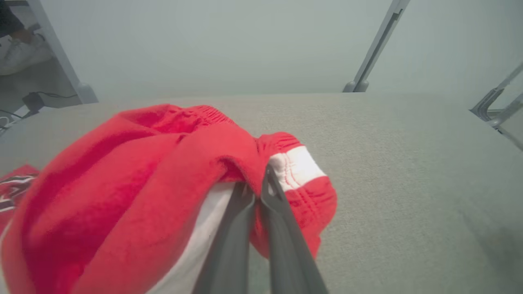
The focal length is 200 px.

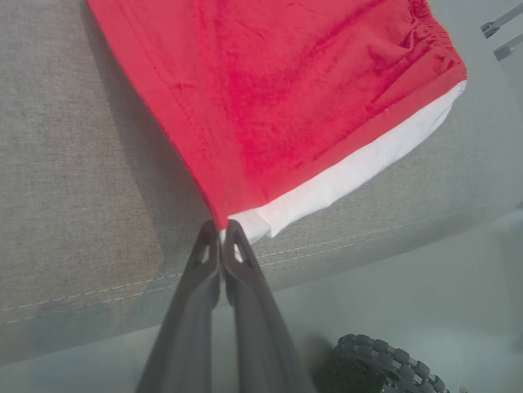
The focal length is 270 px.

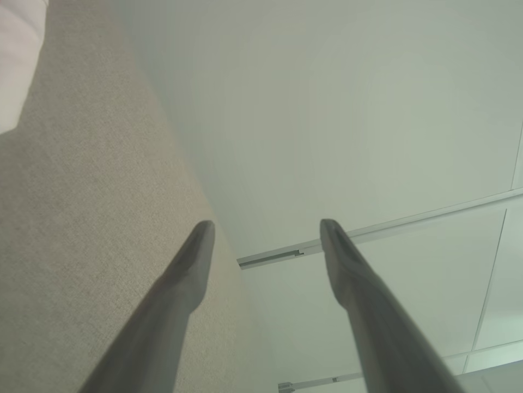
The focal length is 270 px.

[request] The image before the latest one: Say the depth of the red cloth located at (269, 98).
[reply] 17.1 cm.
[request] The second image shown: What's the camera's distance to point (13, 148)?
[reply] 10.5 cm.
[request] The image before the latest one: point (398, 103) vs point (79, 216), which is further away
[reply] Point (398, 103).
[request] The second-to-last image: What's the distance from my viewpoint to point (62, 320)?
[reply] 10.8 cm.
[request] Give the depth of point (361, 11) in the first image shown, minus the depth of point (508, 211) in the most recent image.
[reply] -25.0 cm.
